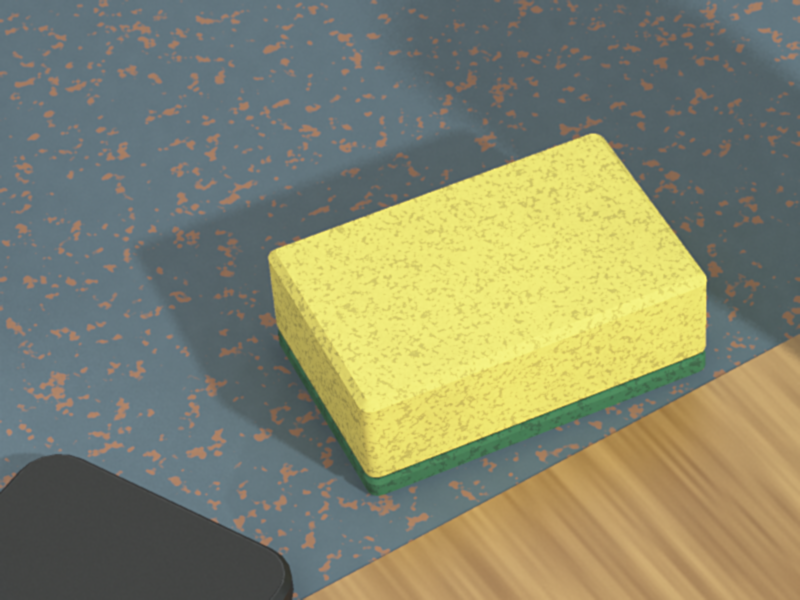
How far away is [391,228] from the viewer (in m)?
0.820

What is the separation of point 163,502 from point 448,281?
0.087 meters

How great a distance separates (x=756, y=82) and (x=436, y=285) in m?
0.138

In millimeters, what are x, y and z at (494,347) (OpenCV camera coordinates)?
(22, 11, 791)

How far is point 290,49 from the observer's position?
0.917 meters

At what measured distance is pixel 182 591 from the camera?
77.8 cm

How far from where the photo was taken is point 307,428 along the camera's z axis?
0.822m

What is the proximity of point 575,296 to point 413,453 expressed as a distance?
54 millimetres

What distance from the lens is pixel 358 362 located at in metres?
0.791

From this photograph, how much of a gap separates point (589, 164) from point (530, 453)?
0.075m

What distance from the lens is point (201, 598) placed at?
2.547ft

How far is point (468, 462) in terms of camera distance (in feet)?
2.663

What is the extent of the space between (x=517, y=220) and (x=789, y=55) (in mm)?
123

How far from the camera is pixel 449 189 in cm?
82.9

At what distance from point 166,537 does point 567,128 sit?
174 mm

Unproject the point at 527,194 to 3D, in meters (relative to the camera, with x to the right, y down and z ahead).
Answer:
(0.032, -0.026, 0.826)

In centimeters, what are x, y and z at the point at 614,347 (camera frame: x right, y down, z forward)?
(5.2, 1.1, 80.5)

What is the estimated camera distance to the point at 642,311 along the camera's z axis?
80.0 cm
